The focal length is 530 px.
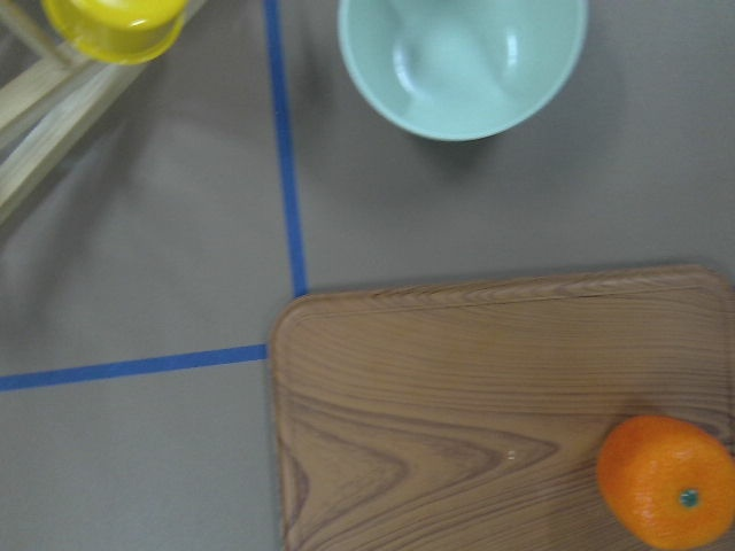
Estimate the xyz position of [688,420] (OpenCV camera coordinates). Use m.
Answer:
(0.199, 0.088, 0.331)

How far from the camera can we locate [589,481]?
1.102ft

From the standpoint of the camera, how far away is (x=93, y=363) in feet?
1.169

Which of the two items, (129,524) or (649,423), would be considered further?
(129,524)

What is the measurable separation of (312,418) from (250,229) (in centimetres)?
13.0

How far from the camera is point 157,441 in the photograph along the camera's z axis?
0.355m

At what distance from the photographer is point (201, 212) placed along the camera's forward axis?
35.5cm

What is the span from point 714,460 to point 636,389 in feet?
0.190

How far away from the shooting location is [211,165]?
1.163 feet

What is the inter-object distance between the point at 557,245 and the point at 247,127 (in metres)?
0.217

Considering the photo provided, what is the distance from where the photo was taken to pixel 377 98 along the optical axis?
29.9cm

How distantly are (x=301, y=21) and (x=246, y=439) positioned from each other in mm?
279

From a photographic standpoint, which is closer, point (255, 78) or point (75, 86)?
point (75, 86)

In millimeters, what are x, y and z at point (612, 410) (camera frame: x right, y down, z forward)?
(154, 83, 335)

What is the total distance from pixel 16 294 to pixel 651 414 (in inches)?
16.57

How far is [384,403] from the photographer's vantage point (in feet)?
1.115

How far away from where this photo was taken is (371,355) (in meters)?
0.340

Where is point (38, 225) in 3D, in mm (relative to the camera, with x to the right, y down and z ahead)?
(-221, -36, 358)

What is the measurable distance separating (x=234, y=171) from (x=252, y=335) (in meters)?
0.109

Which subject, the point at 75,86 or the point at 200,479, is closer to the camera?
the point at 75,86

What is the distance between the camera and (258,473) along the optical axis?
1.156 ft
